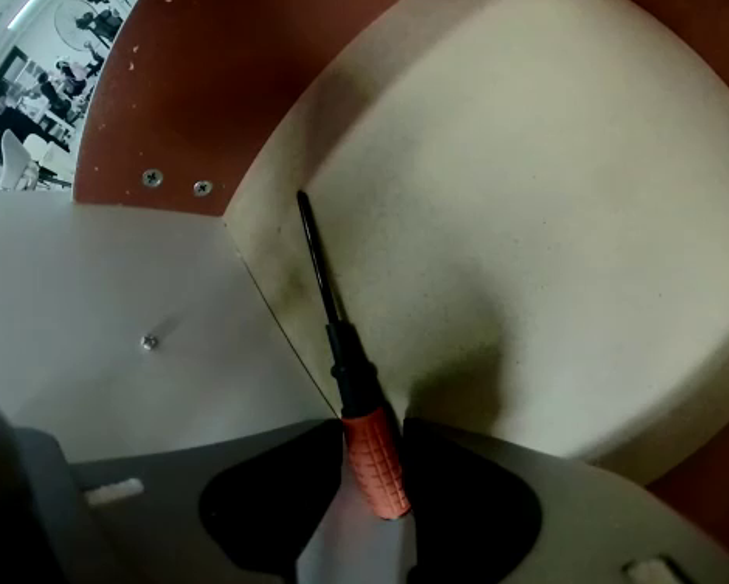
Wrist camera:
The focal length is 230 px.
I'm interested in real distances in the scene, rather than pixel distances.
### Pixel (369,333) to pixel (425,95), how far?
It's about 0.11 meters.

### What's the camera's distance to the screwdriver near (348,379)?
Approximately 0.11 meters.

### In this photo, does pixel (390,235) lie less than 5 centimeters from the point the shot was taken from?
no

